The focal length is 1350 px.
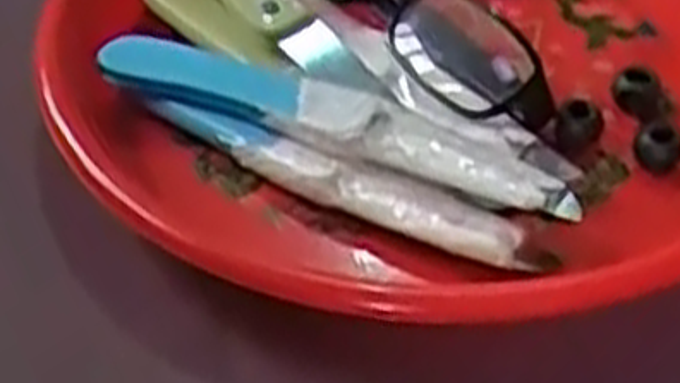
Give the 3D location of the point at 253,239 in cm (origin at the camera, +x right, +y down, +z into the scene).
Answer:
(-2.6, 1.4, 40.8)

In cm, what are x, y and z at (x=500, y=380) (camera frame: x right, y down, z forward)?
(4.3, 5.0, 37.0)

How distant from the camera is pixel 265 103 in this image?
1.394 feet

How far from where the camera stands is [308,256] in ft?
1.320

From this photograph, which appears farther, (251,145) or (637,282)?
(251,145)

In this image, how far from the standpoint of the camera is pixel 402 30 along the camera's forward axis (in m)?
0.460

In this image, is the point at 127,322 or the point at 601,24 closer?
the point at 127,322

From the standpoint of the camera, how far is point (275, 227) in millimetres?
412

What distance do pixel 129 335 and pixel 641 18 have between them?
0.704 ft

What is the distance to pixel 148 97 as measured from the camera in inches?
17.60

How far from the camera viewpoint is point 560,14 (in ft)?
1.593

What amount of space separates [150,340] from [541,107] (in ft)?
0.478

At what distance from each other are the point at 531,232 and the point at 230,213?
0.091m

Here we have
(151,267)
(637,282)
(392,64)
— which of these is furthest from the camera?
(392,64)

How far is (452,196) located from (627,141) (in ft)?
0.227

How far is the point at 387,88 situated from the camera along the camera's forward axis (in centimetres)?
42.6

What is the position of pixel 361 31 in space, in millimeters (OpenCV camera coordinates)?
(7, -54, 459)

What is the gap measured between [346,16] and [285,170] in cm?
7.5

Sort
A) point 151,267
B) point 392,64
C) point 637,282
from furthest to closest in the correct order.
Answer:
1. point 392,64
2. point 151,267
3. point 637,282

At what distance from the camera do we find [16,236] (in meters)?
0.423

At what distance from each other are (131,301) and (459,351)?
0.096m

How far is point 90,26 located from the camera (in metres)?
0.463

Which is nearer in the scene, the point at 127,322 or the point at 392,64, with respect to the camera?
the point at 127,322
